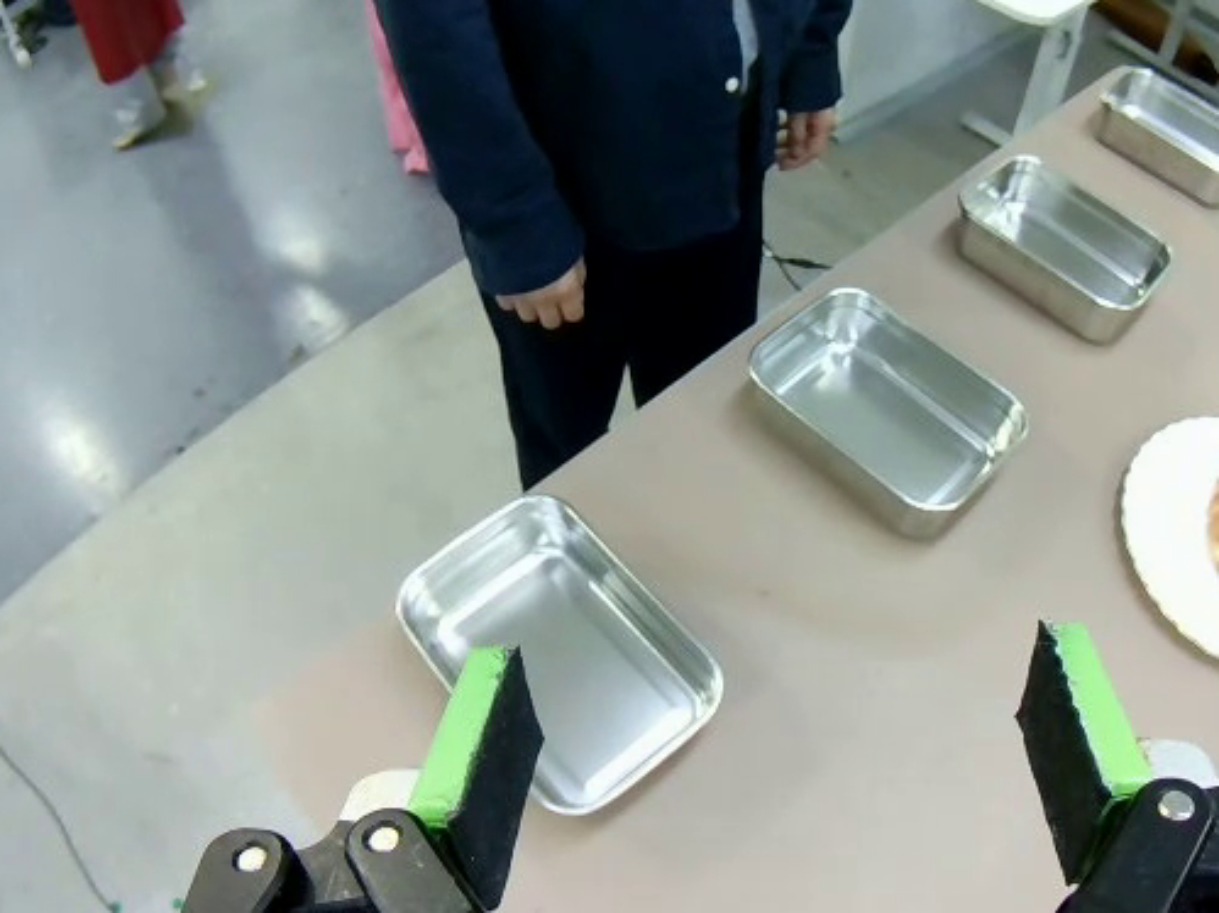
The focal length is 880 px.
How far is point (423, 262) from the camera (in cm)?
202.6
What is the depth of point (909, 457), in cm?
66.1
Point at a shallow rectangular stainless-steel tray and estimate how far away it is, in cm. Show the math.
Pixel: (621, 682)
Edges: (468, 534), (655, 765)
Span in the image = sqrt((655 - 468)^2 + (765 - 534)^2) = 297 px
True span ≈ 19.2 cm
Depth = focal length * true span / span in the image = 880 * 19.2 / 297 = 56.9 cm
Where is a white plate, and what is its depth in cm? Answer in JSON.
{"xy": [1166, 511], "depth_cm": 62.8}
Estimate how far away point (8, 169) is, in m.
2.39
